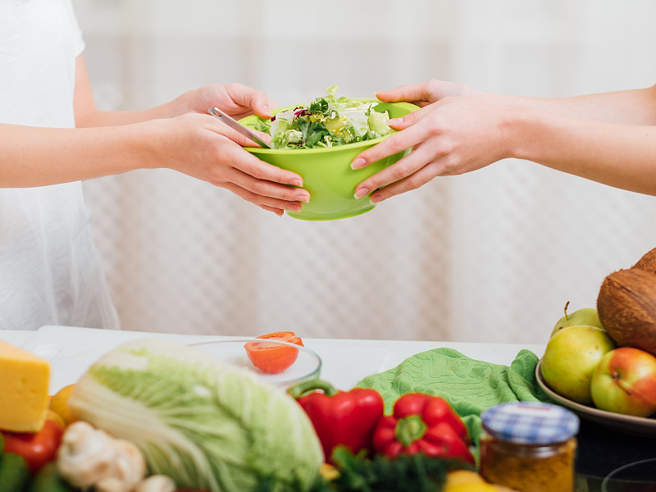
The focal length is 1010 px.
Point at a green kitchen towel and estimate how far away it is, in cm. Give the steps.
Position in the image: (460, 382)
Endpoints: (362, 380), (548, 397)
Span in pixels = sqrt((548 - 362)^2 + (397 - 380)^2) = 187 px
Physical span ≈ 21.2 cm
Depth = focal length * physical span / span in pixels = 1010 * 21.2 / 187 = 114.5 cm
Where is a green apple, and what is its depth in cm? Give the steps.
Position in the image: (574, 361)
Endpoints: (559, 394), (590, 326)
Span in pixels = sqrt((590 - 559)^2 + (394 - 326)^2) = 75 px
Physical span ≈ 7.7 cm
Depth = focal length * physical span / span in pixels = 1010 * 7.7 / 75 = 103.7 cm
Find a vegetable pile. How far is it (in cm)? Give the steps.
Position in the image: (325, 123)
Endpoints: (255, 128), (388, 116)
Span in pixels = sqrt((388 - 255)^2 + (128 - 116)^2) = 134 px
Physical span ≈ 16.2 cm
Depth = focal length * physical span / span in pixels = 1010 * 16.2 / 134 = 122.1 cm
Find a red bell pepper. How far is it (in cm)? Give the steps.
Position in the image: (422, 429)
Endpoints: (378, 424), (468, 435)
Span in pixels = sqrt((468 - 378)^2 + (435 - 424)^2) = 91 px
Physical span ≈ 8.2 cm
Depth = focal length * physical span / span in pixels = 1010 * 8.2 / 91 = 91.0 cm
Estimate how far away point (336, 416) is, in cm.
92.3
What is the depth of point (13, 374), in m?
0.870
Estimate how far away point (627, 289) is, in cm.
103.6
